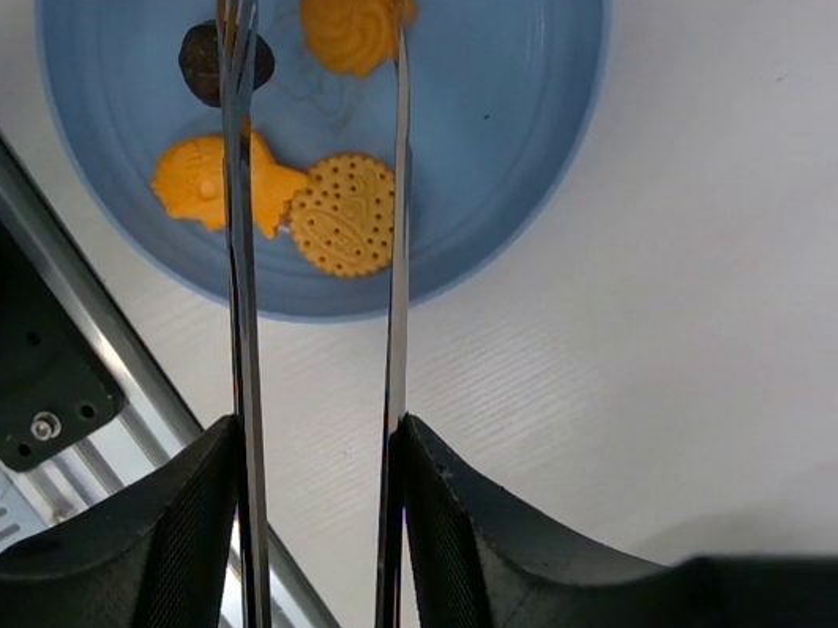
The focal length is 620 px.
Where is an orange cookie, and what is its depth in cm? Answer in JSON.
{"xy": [357, 11], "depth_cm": 21.7}
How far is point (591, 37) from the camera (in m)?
0.206
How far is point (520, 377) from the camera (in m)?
0.266
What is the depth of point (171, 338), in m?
0.278
